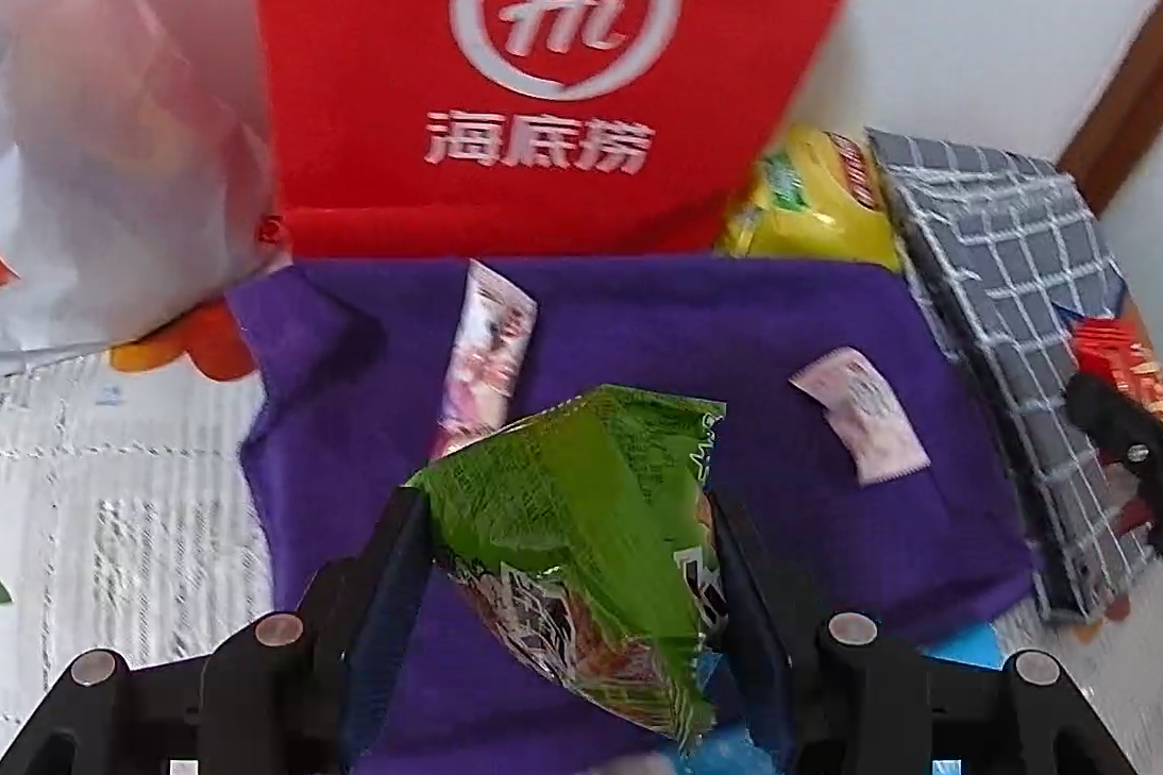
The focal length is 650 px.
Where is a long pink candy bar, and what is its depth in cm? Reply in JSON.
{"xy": [485, 360], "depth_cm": 26.9}
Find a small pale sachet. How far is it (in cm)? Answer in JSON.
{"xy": [862, 413], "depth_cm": 30.4}
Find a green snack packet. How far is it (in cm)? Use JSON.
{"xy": [586, 535], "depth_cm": 9.7}
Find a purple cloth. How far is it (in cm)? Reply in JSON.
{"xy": [681, 344], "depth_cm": 32.7}
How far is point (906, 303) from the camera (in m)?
0.347
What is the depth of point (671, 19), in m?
0.228
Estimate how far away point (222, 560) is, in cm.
22.2
